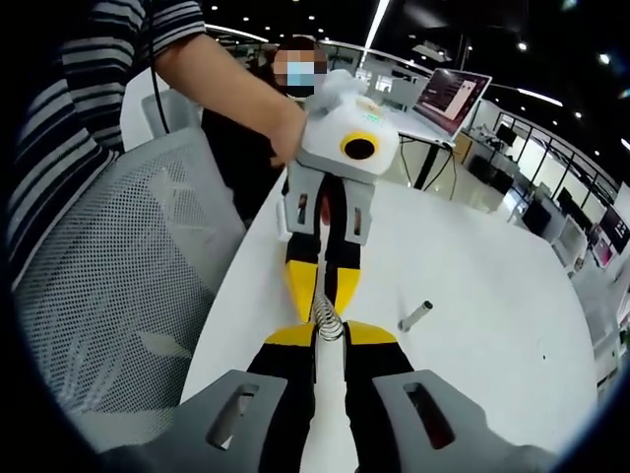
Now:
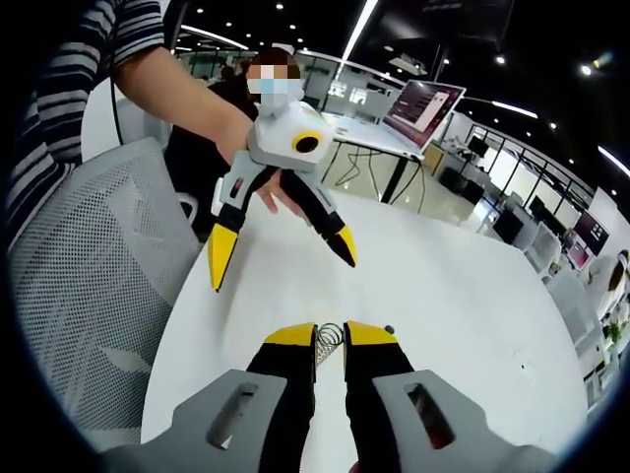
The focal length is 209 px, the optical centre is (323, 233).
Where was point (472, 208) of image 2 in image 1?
[501, 198]
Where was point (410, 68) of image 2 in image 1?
[434, 55]
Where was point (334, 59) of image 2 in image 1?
[356, 48]
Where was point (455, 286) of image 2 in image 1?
[485, 273]
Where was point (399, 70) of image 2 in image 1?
[423, 57]
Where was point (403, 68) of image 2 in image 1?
[426, 55]
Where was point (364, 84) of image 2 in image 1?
[389, 71]
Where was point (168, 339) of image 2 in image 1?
[213, 321]
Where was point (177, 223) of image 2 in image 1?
[221, 210]
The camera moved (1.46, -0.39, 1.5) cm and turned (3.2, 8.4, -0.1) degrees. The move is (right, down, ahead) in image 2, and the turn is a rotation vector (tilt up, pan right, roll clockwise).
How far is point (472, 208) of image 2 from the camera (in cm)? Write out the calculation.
Match in image 1: (501, 198)
Lens distortion: too large to triangulate
Estimated depth ≈ 392.6 cm
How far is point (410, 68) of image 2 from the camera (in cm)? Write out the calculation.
Match in image 1: (434, 55)
Lens distortion: too large to triangulate
Estimated depth ≈ 353.5 cm
